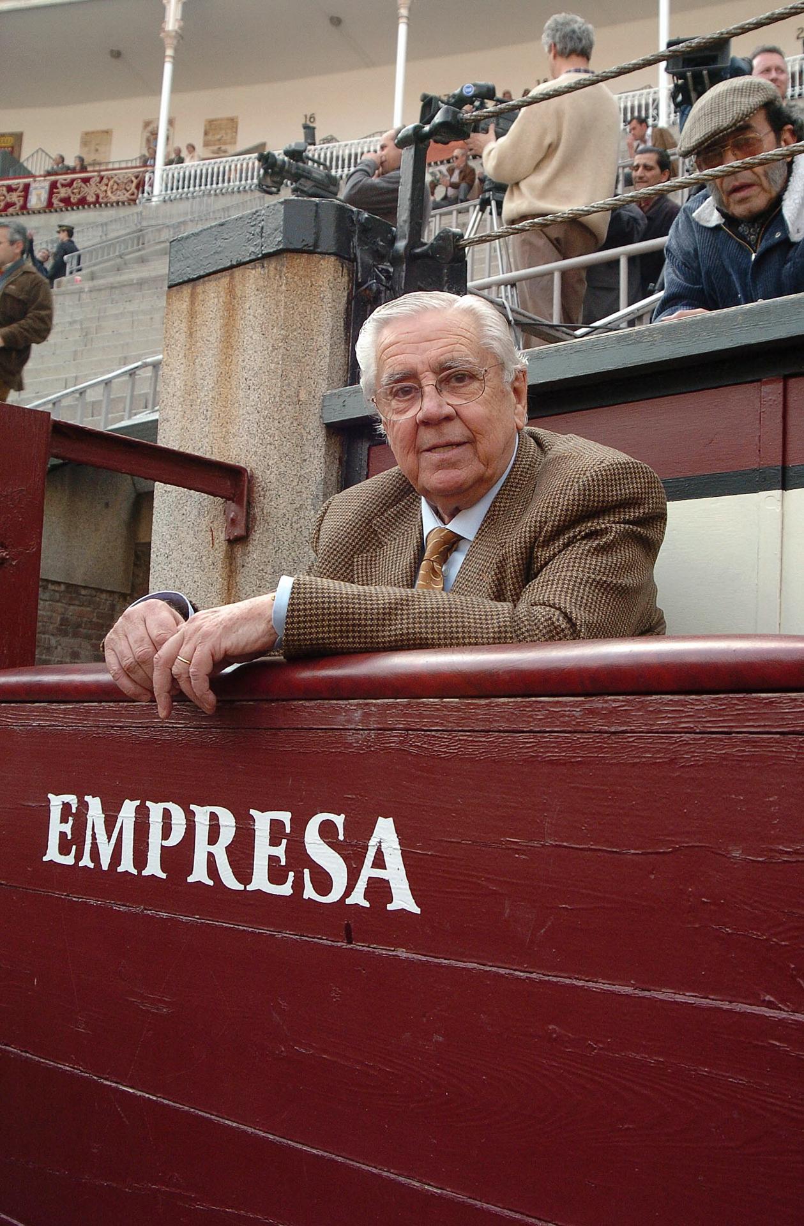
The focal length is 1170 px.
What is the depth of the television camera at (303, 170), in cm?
352.7
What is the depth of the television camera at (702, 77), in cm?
380.7
